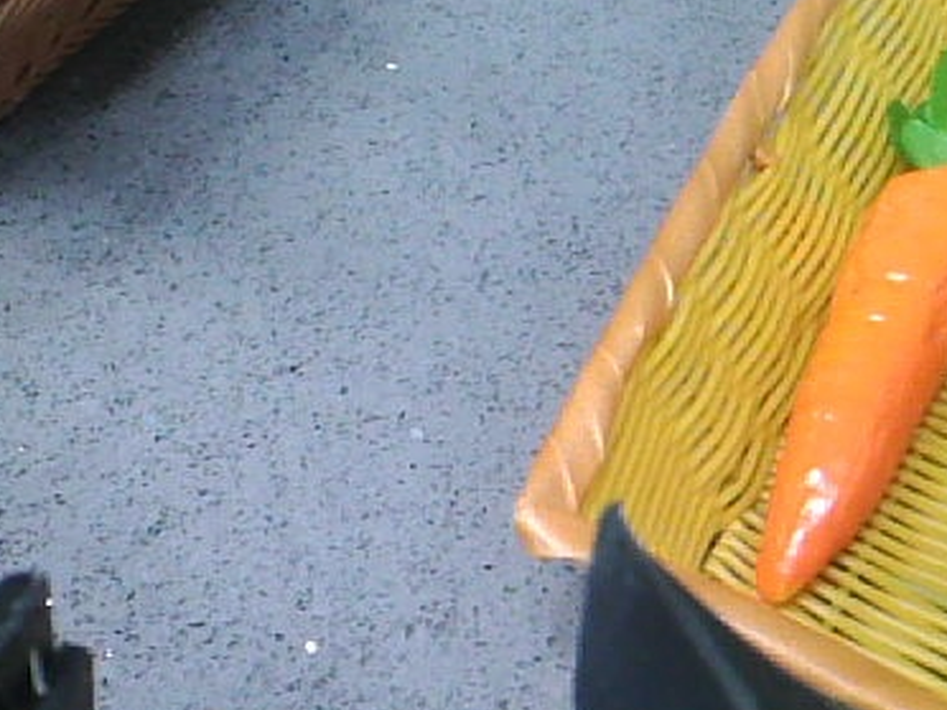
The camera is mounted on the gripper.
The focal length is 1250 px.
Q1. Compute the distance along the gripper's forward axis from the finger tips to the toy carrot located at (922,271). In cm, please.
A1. roughly 22.0 centimetres

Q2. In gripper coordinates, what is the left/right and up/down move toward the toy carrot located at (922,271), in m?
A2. 0.160 metres right; 0.036 metres down

